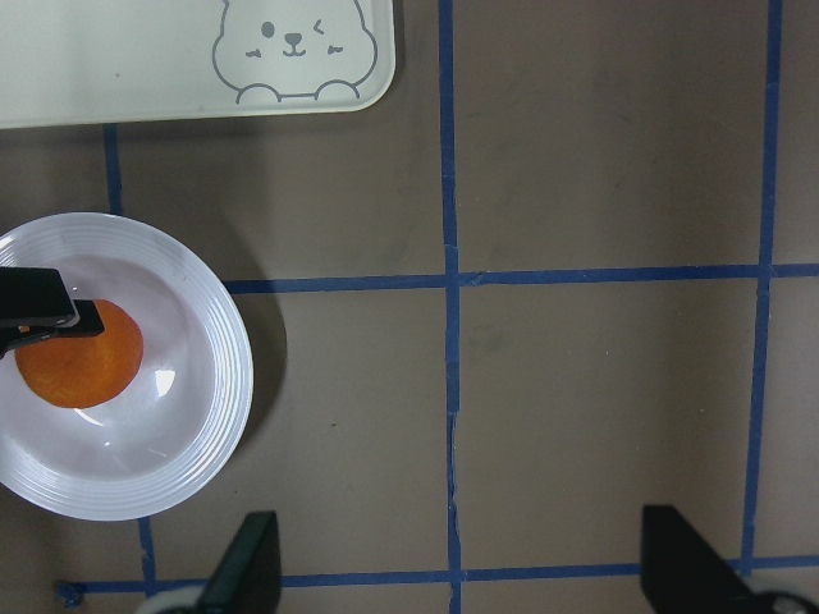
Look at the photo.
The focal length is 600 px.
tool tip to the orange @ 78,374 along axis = 22 cm
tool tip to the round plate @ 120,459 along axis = 28 cm
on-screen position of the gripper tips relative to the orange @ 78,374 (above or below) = Below
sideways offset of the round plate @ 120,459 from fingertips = Left: 23 cm
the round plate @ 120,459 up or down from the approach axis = Down
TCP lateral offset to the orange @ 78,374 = Left: 22 cm
